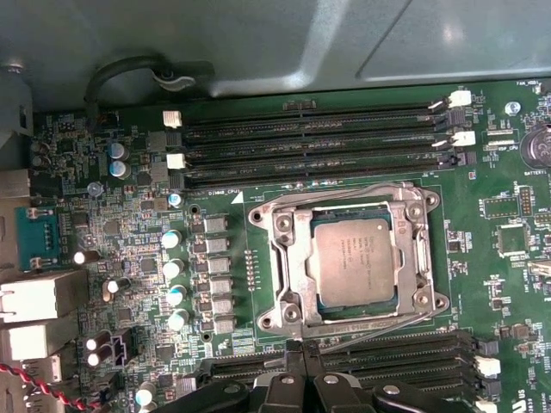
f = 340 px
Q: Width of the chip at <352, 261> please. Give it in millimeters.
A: 38 mm or so.
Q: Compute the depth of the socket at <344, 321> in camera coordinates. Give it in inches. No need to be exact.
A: 7 in or so.
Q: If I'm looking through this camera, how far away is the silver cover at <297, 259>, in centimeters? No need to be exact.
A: Close to 17 cm.
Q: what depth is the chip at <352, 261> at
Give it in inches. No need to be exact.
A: 7 in.
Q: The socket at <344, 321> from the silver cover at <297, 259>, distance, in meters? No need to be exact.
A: Roughly 0.04 m.
